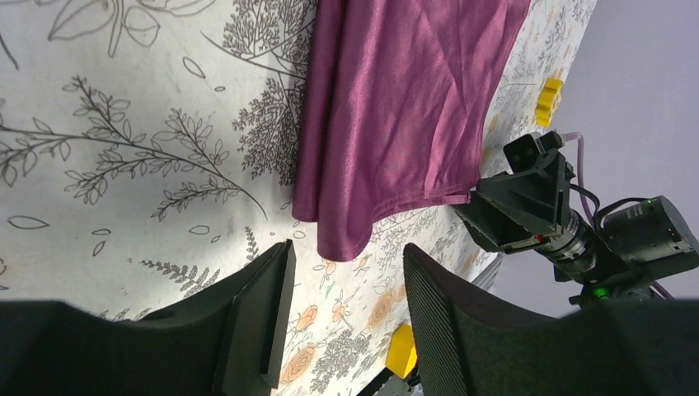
How far away from the viewer does the spot at column 321, row 300 sit? Tell me briefly. Estimated at 23.2 centimetres.
I want to know how far the spot at column 289, row 223 is from the camera. Answer in a sentence. The camera is 17.7 centimetres from the spot at column 289, row 223.
How far off is the spot at column 79, row 74 from whoever took this picture? Answer in a sentence. The spot at column 79, row 74 sits about 9.0 centimetres away.
Estimate the camera's range to the spot at column 503, row 111. Tell me briefly. Close to 39.2 centimetres.
the spot at column 620, row 287 or the spot at column 530, row 276 nearer to camera
Answer in a sentence. The spot at column 620, row 287 is closer to the camera.
Compute the depth of the spot at column 197, row 106 in camera coordinates. Tell me briefly. Around 11.8 centimetres.
Estimate the distance that separates the spot at column 289, row 223 and the spot at column 620, row 287. Tell me briefly. roughly 37.3 centimetres
Work out how far the spot at column 503, row 111 is from the spot at column 321, row 300. Tell me briefly. About 29.7 centimetres, straight-line.
